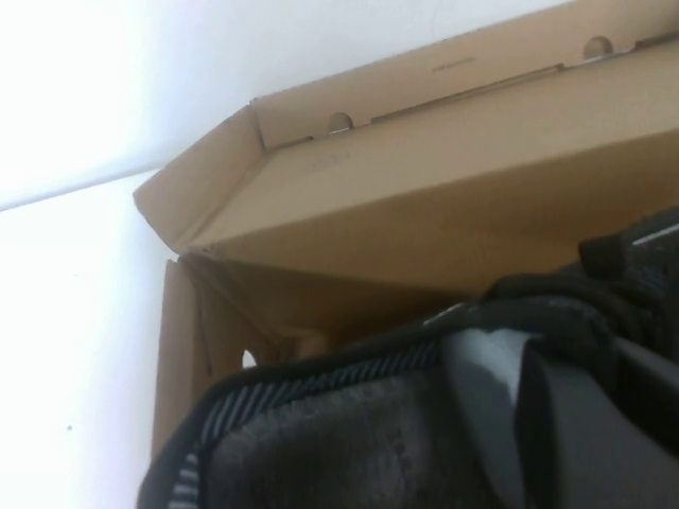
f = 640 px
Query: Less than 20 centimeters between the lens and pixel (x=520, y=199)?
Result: no
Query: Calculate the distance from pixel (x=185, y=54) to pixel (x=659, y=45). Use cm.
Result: 38 centimeters
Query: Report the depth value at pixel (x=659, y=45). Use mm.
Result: 444 millimeters
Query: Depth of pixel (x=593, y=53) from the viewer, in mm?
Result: 462 millimeters
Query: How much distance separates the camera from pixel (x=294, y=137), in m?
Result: 0.52 meters
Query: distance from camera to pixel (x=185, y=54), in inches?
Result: 22 inches
